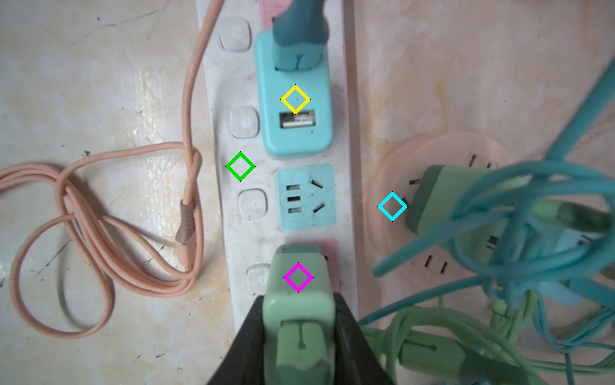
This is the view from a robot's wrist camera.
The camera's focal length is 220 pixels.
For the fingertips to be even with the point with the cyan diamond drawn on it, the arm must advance 5.1 cm.
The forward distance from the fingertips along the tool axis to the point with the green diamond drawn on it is 4.9 cm.
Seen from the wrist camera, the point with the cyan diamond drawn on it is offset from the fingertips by 6.0 cm right.
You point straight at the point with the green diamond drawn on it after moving 3.1 cm left and 4.1 cm up.
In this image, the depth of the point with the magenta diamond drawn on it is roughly 8.4 cm.
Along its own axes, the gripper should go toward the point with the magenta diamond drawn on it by 0.1 cm right and 1.9 cm up.
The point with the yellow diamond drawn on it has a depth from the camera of 7.4 cm.
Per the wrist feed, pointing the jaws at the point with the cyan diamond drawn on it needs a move up.
